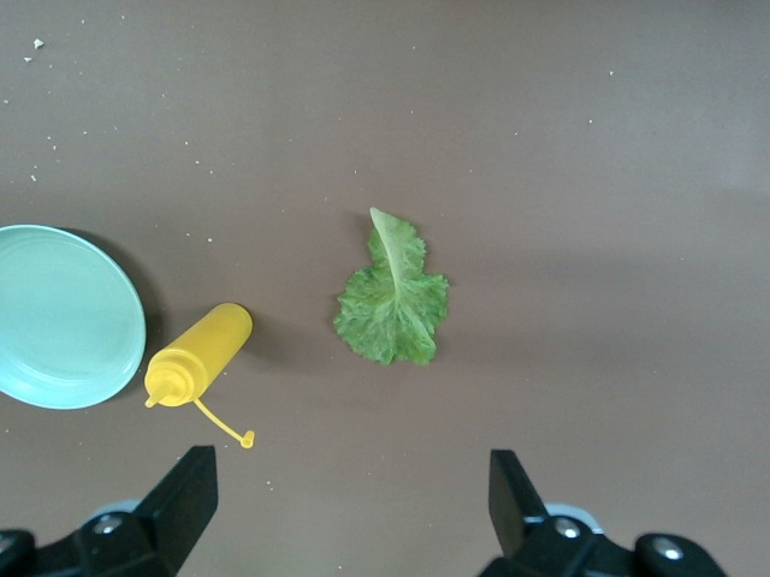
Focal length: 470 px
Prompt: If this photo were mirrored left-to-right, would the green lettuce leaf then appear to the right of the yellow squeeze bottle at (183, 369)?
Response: no

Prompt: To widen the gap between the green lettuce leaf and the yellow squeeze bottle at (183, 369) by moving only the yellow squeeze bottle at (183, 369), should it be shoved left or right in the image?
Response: left

